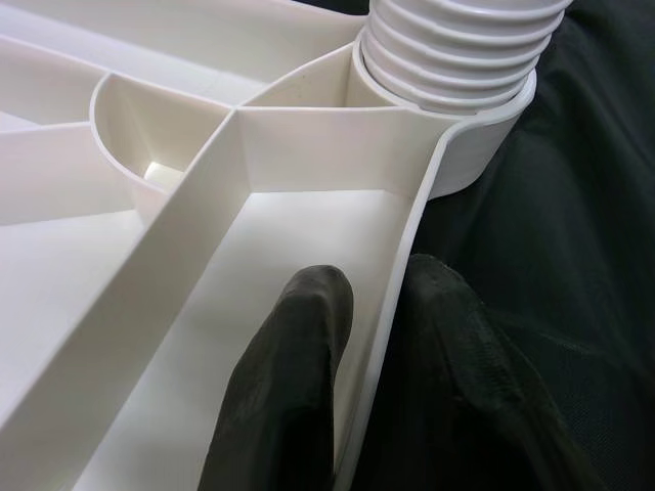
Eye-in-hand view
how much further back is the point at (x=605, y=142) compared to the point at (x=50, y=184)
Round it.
3 centimeters.

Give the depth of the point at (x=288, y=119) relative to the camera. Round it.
14 centimeters.

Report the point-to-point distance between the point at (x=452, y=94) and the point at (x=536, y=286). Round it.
7 centimeters.

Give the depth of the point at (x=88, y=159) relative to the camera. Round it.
13 centimeters.

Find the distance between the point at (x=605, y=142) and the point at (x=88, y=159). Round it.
19 centimeters.

